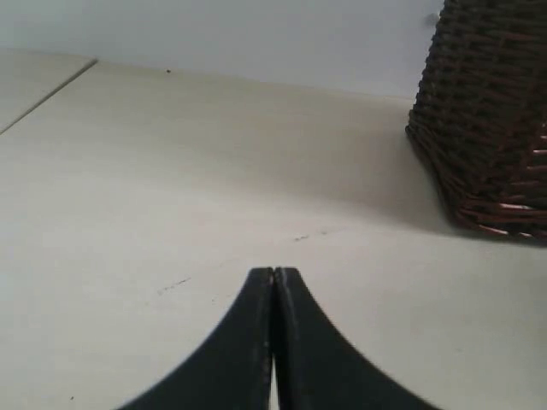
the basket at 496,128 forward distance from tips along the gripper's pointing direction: 0.26 metres
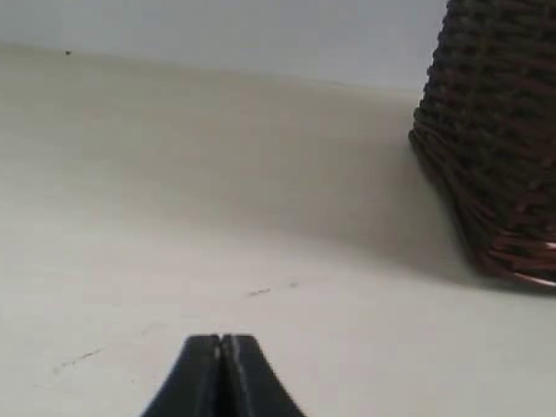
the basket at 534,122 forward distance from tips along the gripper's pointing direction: 0.25 metres
